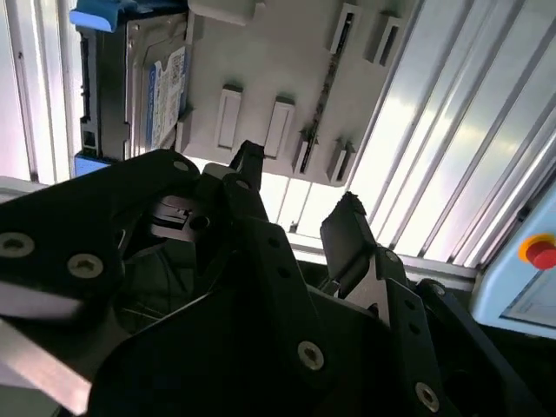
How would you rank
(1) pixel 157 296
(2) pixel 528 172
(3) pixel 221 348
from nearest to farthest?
(3) pixel 221 348, (2) pixel 528 172, (1) pixel 157 296

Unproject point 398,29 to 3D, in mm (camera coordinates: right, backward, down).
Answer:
(93, -260, -135)

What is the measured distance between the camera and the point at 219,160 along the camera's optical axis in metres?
0.338

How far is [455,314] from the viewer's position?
10.4 cm

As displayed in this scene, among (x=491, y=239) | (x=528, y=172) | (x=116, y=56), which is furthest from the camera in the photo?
(x=491, y=239)

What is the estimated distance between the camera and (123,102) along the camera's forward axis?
0.163 metres

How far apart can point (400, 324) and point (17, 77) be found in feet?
1.219

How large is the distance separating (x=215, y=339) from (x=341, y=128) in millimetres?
283

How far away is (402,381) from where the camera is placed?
0.220 ft

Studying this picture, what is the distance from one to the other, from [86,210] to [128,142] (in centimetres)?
11.4

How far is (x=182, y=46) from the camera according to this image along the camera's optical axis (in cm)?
24.7

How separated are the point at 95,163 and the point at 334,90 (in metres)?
0.208

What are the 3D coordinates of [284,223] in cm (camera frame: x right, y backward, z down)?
(0.9, -38.8, 1.9)

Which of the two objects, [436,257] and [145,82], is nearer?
[145,82]

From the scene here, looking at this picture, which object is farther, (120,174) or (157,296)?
(157,296)

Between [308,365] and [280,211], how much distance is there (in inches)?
12.60

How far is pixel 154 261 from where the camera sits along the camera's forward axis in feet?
4.558

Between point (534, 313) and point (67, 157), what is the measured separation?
1.851 feet

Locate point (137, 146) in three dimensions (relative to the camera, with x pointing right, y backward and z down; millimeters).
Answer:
(-77, -191, -34)

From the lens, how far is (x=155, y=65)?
0.193 metres

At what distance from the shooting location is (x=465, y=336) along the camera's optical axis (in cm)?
9.8

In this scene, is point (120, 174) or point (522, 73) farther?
point (522, 73)

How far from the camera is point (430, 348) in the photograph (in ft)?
0.262
